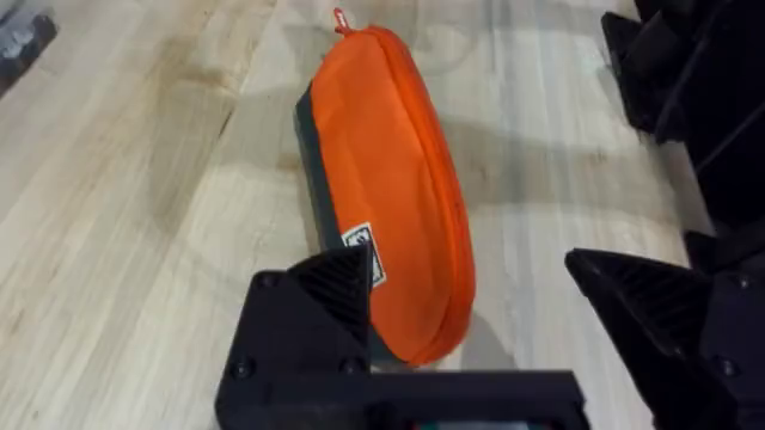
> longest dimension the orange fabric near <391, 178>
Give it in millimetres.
215 mm
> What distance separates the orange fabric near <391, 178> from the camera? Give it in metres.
0.243 m
